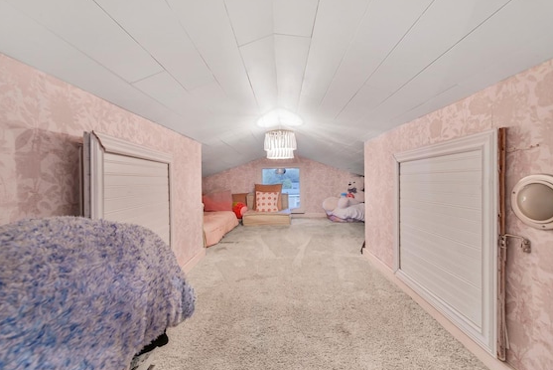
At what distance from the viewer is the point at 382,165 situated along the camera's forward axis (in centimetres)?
261

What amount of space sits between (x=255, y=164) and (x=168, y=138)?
4.04 meters

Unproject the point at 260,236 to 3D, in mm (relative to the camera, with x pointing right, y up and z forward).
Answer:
(-295, -945, 4235)

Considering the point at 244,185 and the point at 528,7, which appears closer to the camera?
the point at 528,7

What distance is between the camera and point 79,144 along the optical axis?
1.18 meters

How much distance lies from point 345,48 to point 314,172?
16.8 feet

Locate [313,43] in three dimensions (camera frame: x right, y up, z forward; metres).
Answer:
(0.19, 0.75, 1.19)

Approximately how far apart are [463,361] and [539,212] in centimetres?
93

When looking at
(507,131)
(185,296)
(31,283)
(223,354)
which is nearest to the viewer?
(31,283)

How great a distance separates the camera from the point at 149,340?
1.66ft

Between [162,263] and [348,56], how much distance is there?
131cm

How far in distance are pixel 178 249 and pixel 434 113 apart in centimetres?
266

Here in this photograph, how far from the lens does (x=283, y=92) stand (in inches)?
76.9

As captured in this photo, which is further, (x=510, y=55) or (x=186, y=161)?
(x=186, y=161)

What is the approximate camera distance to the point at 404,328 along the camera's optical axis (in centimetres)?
157

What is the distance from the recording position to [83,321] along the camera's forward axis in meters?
0.37

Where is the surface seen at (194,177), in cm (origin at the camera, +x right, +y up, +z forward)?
(-108, 10, 297)

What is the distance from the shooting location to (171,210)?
223 cm

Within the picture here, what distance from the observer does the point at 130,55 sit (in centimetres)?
106

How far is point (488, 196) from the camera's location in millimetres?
1216

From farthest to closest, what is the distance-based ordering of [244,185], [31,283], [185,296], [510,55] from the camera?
1. [244,185]
2. [510,55]
3. [185,296]
4. [31,283]

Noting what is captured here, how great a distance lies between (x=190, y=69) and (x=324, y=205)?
497 cm

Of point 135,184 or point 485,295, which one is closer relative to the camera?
point 485,295
